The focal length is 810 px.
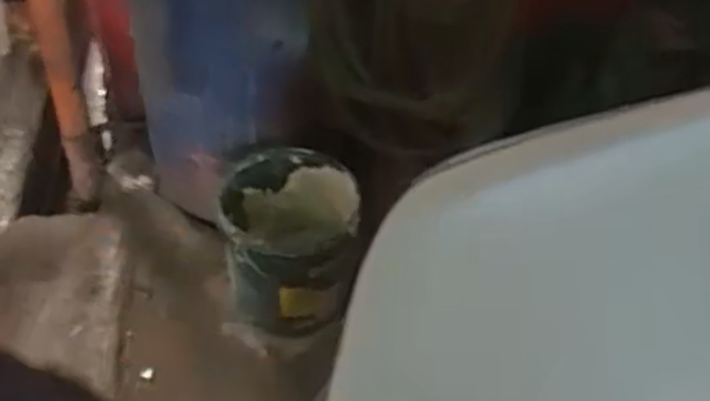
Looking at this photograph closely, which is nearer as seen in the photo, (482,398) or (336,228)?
(482,398)

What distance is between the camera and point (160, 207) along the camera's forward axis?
6.307 feet

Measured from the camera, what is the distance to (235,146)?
1786 mm

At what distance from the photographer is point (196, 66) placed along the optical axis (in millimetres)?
1721

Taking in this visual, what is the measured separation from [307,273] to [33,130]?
1.469 m

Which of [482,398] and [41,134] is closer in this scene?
[482,398]

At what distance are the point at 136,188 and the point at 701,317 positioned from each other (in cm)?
172.7

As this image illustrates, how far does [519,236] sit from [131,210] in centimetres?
158.3

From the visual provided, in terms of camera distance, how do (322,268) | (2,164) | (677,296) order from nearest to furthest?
(677,296) → (322,268) → (2,164)

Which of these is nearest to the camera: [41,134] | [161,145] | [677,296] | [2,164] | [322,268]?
[677,296]

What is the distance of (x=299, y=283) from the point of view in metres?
1.616

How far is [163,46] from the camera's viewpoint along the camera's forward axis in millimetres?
1757

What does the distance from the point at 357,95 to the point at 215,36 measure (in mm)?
320

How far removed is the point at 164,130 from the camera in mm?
1800

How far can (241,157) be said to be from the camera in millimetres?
1732

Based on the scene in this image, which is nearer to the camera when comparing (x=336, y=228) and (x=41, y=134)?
(x=336, y=228)

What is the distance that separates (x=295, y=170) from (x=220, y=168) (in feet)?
0.534

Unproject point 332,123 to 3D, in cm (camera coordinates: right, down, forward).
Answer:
(-4.7, -15.9, 166.5)

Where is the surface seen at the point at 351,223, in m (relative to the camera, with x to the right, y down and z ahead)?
(-0.008, 0.047, 1.630)

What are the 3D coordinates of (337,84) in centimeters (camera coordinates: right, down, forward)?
(-3.5, -23.1, 161.0)

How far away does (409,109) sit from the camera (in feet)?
5.235

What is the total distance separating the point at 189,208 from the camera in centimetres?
186.0

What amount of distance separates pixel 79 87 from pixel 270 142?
0.608 metres
